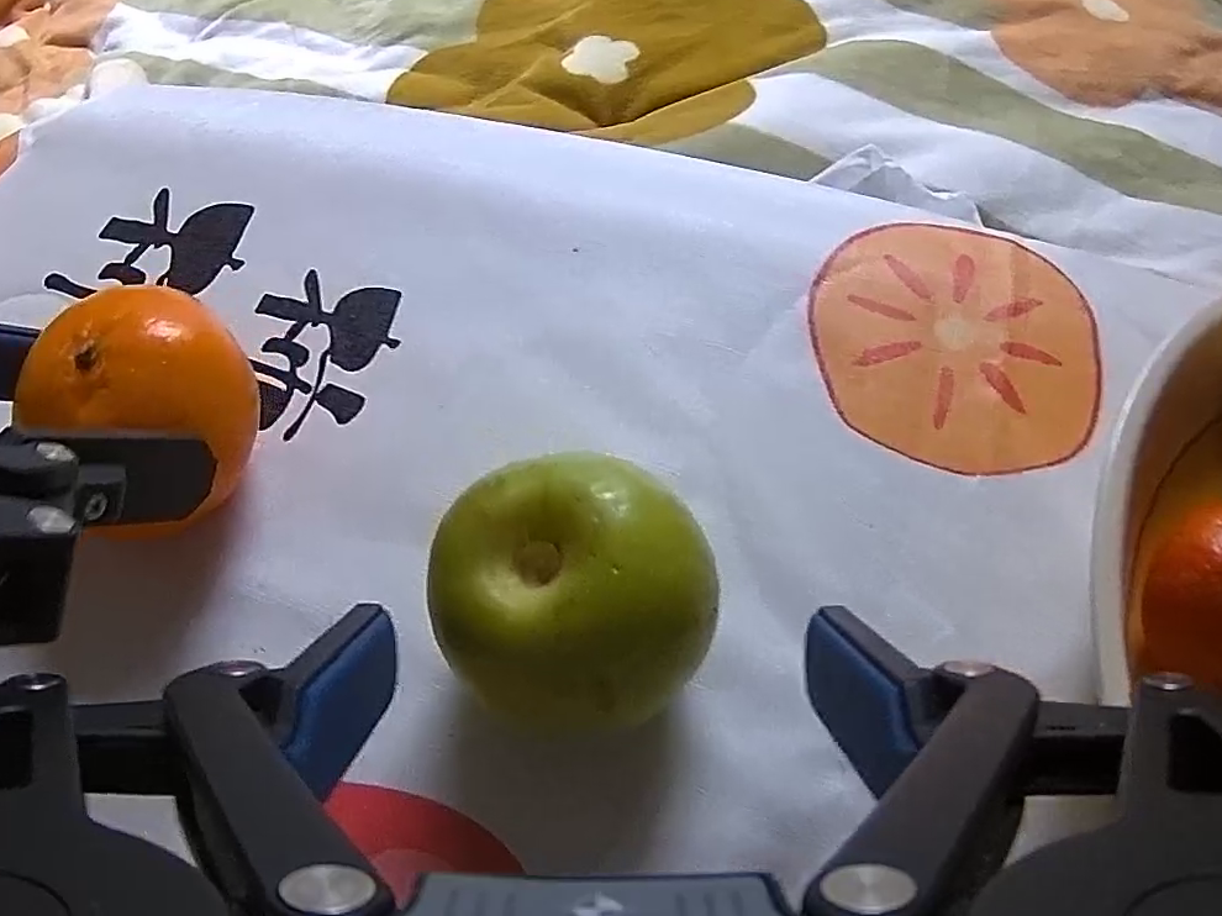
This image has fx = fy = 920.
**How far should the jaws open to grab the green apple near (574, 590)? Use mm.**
About 51 mm, judging by the image.

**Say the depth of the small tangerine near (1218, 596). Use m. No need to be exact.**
The camera is 0.15 m from the small tangerine near (1218, 596).

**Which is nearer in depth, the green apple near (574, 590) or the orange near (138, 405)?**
the green apple

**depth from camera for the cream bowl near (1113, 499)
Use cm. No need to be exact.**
Roughly 16 cm.

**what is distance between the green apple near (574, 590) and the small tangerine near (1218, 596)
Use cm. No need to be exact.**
They're about 12 cm apart.

